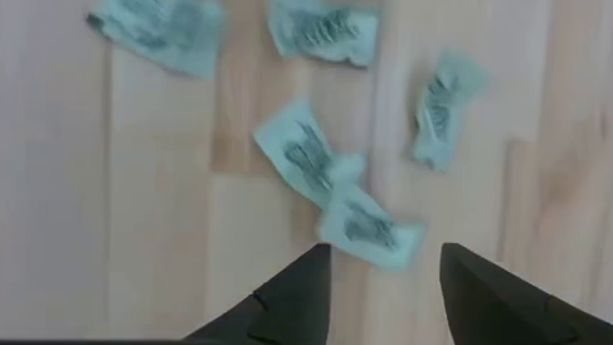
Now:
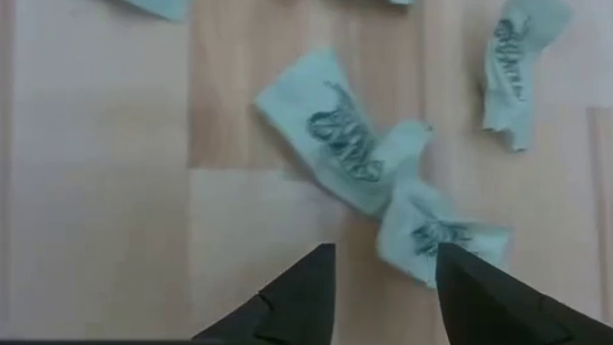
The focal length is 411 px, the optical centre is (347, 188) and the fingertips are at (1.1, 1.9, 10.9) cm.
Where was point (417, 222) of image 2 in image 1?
[354, 218]
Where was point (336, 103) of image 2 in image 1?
[305, 138]
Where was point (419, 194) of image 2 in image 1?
[358, 200]
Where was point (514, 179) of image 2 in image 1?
[435, 190]
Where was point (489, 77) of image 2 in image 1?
[419, 120]
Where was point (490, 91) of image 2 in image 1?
[420, 130]
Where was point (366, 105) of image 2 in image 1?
[328, 136]
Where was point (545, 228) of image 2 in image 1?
[454, 226]
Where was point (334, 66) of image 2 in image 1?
[306, 113]
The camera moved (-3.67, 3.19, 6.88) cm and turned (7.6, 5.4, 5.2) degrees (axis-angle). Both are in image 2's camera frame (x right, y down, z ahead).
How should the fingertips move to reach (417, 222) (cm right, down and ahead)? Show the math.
In image 1: (354, 218)
Lens distortion: small
Without the rotation = (354, 218) rotated by (-7.6, -5.4, -5.2) degrees = (320, 275)
Shift in x = 320 − 417 = -97 px
Pixels from centre = 320 − 347 = -27 px
Depth = (focal length × move right − pixels from centre × move ahead) ÷ shift = (411 × (-3.67) − (-27) × 6.88) ÷ (-97) = (-1508.37 − (-185.76)) ÷ (-97) = -1322.61 ÷ (-97) = 13.6 cm
Right of the camera = (x − centre x) × depth ÷ focal length = (417 − 347) × 13.6 ÷ 411 = 2.3 cm
Down from the camera = (y − centre y) × depth ÷ focal length = (222 − 188) × 13.6 ÷ 411 = 1.1 cm
Offset = (right, down, depth) − fingertips = (2.3, 1.1, 13.6) − (1.1, 1.9, 10.9) = (1.2, -0.8, 2.7) cm
Would closing now pinch that exact spot? no
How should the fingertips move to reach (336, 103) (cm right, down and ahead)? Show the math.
In image 1: (305, 138)
Lens distortion: small
Without the rotation = (305, 138) rotated by (-7.6, -5.4, -5.2) degrees = (264, 198)
Shift in y = 198 − 103 = 95 px
Pixels from centre = 198 − 188 = 10 px
Depth = (focal length × move down − pixels from centre × move ahead) ÷ shift = (411 × 3.19 − 10 × 6.88) ÷ 95 = (1311.09 − 68.8) ÷ 95 = 1242.29 ÷ 95 = 13.1 cm
Right of the camera = (x − centre x) × depth ÷ focal length = (336 − 347) × 13.1 ÷ 411 = -0.4 cm
Down from the camera = (y − centre y) × depth ÷ focal length = (103 − 188) × 13.1 ÷ 411 = -2.7 cm
Offset = (right, down, depth) − fingertips = (-0.4, -2.7, 13.1) − (1.1, 1.9, 10.9) = (-1.5, -4.6, 2.2) cm
Would closing now pinch that exact spot? no
